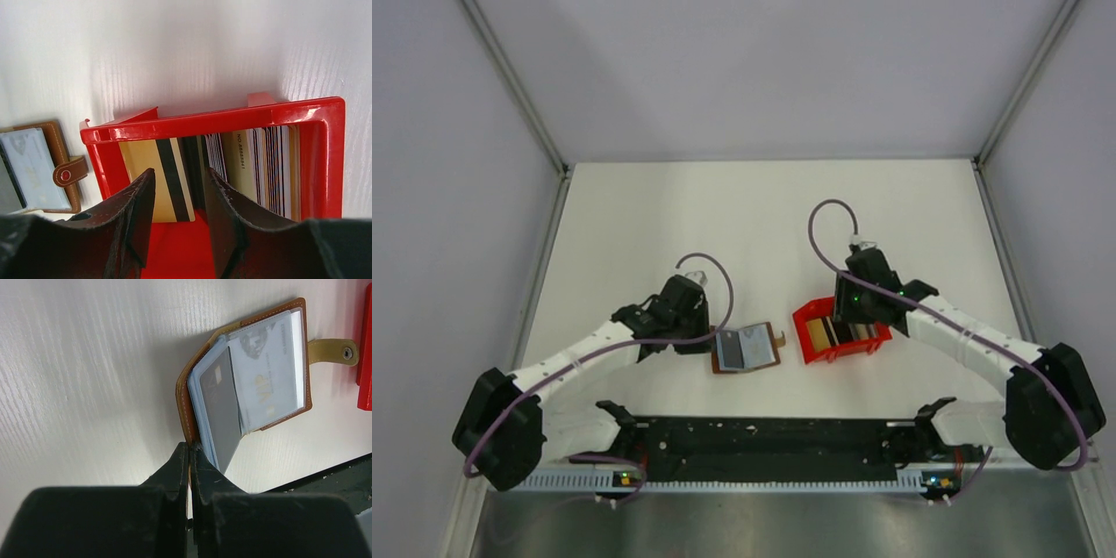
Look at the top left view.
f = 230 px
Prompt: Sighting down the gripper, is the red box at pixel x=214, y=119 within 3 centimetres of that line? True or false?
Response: False.

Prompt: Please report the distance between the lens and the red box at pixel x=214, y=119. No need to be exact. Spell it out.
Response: Twelve centimetres.

